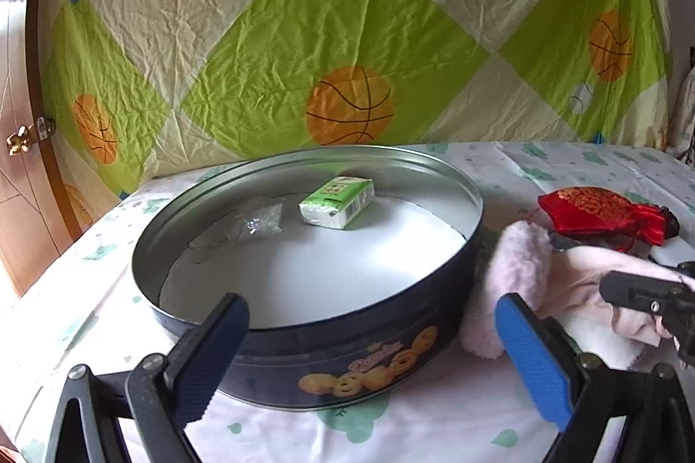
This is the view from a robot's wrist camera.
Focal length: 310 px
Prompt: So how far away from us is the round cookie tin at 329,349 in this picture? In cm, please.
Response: 12.0

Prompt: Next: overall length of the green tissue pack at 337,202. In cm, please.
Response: 8.0

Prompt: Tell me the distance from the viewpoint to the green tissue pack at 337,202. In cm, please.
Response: 28.7

